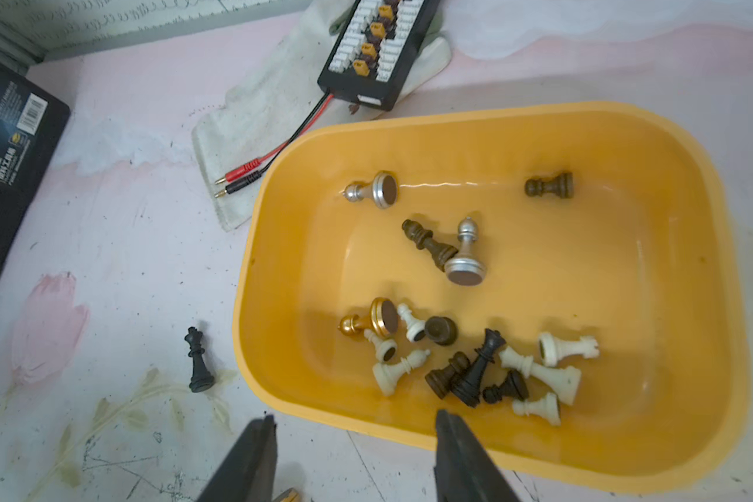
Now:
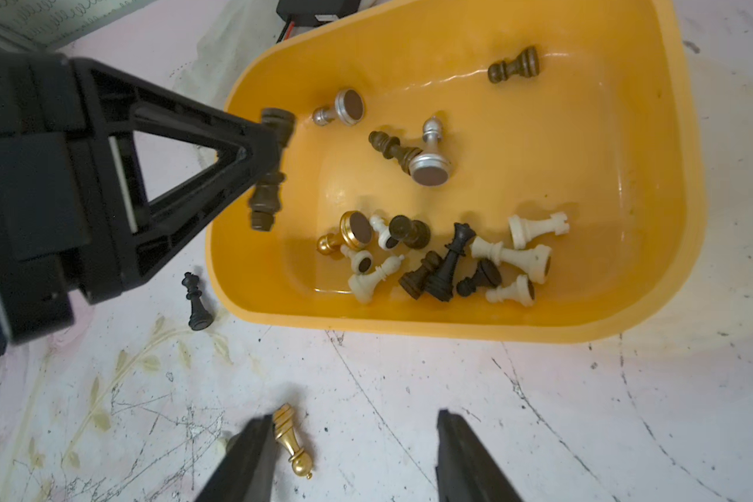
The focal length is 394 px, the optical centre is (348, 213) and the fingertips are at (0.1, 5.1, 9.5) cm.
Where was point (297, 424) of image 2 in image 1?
out of view
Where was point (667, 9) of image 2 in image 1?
[715, 185]
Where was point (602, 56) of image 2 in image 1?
[635, 195]
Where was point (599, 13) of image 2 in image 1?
[639, 162]
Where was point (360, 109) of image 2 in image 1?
[395, 194]
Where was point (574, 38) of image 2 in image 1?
[612, 175]
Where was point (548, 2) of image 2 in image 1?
[592, 142]
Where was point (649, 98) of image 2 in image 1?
[684, 252]
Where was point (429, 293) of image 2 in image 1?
[455, 394]
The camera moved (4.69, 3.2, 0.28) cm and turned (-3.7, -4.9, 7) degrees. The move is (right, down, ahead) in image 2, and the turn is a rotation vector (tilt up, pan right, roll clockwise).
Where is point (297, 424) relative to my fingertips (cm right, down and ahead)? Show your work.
Same point in image 1: out of view, so can't triangulate
Estimated depth ≈ 26.4 cm
Right of the camera ≈ -3.4 cm
Down from the camera ≈ 13.2 cm
Offset = (right, down, depth) - fingertips = (-3.4, 13.2, 26.4) - (0.1, 5.1, 9.5) = (-3.5, 8.1, 16.9) cm
Between the fingers? no
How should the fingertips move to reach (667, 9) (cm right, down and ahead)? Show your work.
Same point in image 1: (715, 185)
Lens distortion: small
With the camera's turn undone = (715, 185) rotated by (3.7, 4.9, -7) degrees = (780, 104)
Disparity in x = 780 - 667 = 113 px
Pixels from centre = 780 - 348 = 432 px
Depth = (focal length × move right - pixels from centre × move ahead) / disparity = (394 × 4.69 - 432 × 0.28) / 113 = (1847.86 - 120.96) / 113 = 1726.9 / 113 = 15.3 cm
Right of the camera ≈ 12.5 cm
Down from the camera ≈ -7.4 cm
Offset = (right, down, depth) - fingertips = (12.5, -7.4, 15.3) - (0.1, 5.1, 9.5) = (12.4, -12.5, 5.8) cm
Between the fingers? no
